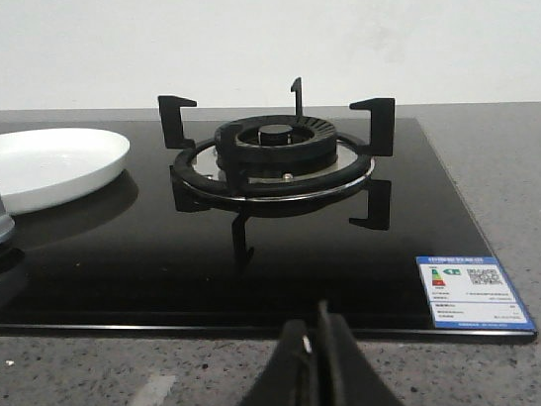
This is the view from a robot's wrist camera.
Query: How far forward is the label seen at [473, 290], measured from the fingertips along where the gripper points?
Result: 12.8 cm
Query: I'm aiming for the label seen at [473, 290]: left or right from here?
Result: Right
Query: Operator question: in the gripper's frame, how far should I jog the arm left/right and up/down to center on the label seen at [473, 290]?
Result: 8.3 cm to the right and 5.1 cm down
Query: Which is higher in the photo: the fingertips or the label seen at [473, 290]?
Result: The label seen at [473, 290]
